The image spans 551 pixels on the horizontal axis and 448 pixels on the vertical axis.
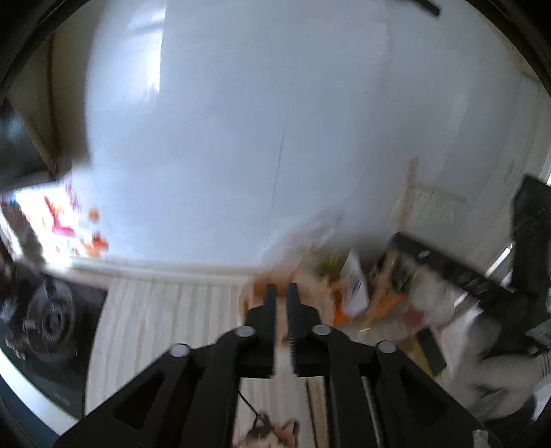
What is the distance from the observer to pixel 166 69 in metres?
0.20

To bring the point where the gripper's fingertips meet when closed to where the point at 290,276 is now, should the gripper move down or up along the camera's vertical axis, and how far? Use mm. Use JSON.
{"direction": "down", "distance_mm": 34}

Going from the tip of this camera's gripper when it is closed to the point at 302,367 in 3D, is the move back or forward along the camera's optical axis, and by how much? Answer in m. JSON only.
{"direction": "back", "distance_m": 0.064}

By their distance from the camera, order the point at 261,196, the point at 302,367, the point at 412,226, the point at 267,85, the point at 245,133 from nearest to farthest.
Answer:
1. the point at 302,367
2. the point at 267,85
3. the point at 245,133
4. the point at 261,196
5. the point at 412,226

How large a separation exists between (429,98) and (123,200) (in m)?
0.60

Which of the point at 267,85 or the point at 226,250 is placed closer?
the point at 267,85

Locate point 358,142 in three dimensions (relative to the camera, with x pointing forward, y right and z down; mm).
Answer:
(305, 134, -150)

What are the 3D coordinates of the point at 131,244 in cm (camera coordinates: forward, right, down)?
(41.9, -35.0, 2.5)

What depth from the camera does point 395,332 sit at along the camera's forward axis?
0.47m

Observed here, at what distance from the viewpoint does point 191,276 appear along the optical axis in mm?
497

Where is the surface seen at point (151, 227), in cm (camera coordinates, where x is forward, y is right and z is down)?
(39.2, -26.6, -1.3)

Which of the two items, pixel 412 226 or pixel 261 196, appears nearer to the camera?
pixel 261 196

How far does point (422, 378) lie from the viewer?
4.7 cm

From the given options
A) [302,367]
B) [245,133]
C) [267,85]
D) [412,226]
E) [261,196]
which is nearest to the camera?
[302,367]

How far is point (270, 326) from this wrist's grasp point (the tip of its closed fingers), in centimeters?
4.5

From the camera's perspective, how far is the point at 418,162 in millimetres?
327

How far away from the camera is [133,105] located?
0.22 meters

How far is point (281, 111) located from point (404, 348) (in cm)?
62.1

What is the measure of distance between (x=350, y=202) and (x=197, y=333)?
17.01 inches

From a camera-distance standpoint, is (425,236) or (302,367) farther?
(425,236)

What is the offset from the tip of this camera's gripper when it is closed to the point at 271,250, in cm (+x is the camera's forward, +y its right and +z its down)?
(33.2, -1.1, 0.1)

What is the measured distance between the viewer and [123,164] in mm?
286

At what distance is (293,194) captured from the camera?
0.37m

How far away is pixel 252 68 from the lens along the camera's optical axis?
21.8 cm

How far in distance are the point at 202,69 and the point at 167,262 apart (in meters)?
0.43

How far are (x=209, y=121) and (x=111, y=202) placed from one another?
271mm

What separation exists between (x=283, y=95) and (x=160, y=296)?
1.679 ft
